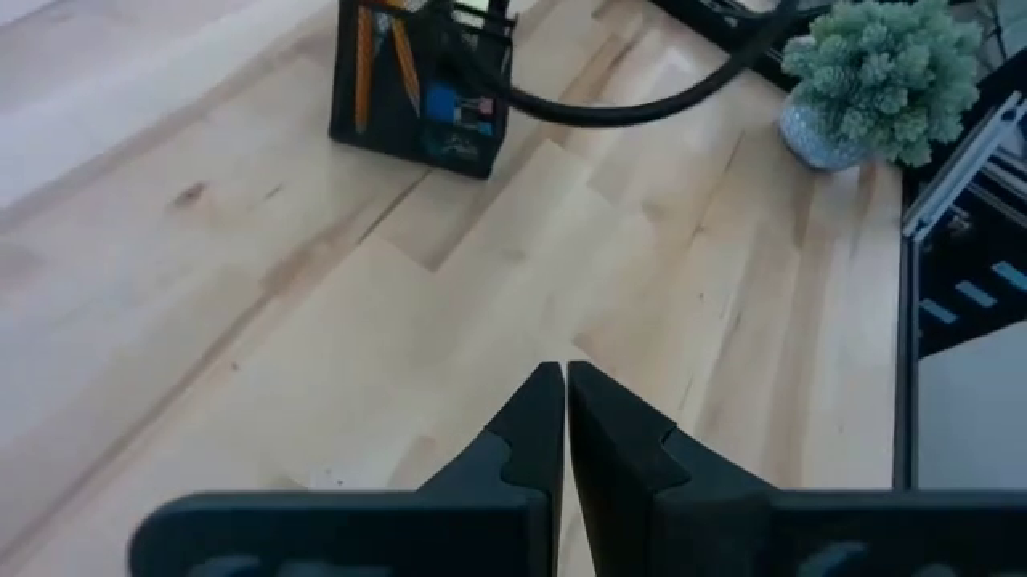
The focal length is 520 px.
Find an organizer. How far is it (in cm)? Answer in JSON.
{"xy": [446, 137], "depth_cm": 33.6}
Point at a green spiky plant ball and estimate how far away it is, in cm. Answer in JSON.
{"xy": [883, 61], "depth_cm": 39.7}
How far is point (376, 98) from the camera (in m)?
0.318
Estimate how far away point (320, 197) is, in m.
0.303
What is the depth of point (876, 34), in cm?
40.0
